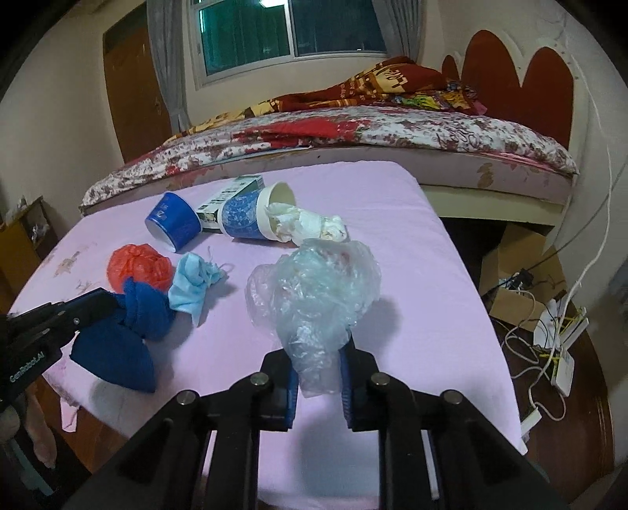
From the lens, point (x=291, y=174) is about 18.8 inches away.
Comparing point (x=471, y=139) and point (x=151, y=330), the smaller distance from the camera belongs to point (x=151, y=330).
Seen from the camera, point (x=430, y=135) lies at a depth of 18.7 inches.
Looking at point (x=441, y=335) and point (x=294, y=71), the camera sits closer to point (x=441, y=335).
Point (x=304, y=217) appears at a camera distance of 10.0 inches.
